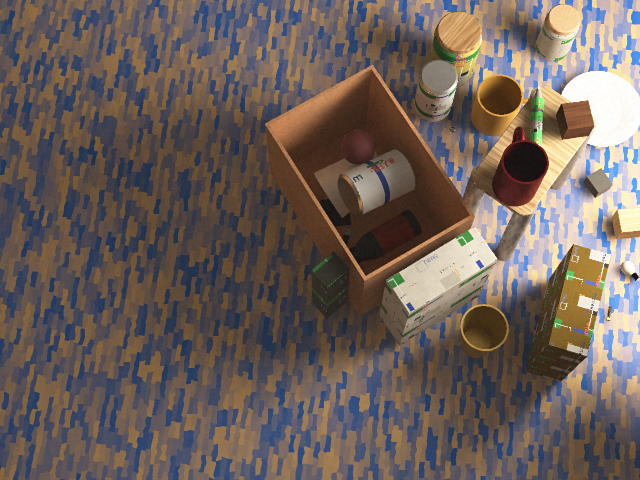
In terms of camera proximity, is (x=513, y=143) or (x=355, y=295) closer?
(x=513, y=143)

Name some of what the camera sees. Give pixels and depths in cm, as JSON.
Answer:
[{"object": "can", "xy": [376, 182], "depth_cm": 184.3}, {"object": "jar", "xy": [558, 32], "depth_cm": 199.3}]

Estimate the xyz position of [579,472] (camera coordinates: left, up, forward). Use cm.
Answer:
(-42.1, -37.7, 187.2)

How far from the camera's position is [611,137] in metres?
2.039

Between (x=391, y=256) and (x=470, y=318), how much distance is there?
18.5cm

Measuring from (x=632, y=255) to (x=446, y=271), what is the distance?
1.381 feet

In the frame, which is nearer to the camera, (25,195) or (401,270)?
(401,270)

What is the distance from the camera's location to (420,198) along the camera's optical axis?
1.989 meters

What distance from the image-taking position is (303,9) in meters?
2.130

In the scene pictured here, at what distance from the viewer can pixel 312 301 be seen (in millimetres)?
1947

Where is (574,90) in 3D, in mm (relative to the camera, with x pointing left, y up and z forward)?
(-456, 268, 2067)

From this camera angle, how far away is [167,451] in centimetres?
188.3

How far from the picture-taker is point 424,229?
78.58 inches

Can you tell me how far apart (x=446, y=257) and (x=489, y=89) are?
425mm

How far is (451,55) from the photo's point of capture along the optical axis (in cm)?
196.7

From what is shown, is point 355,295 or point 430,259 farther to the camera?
point 355,295

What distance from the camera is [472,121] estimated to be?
81.01 inches

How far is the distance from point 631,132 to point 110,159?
92.1 centimetres
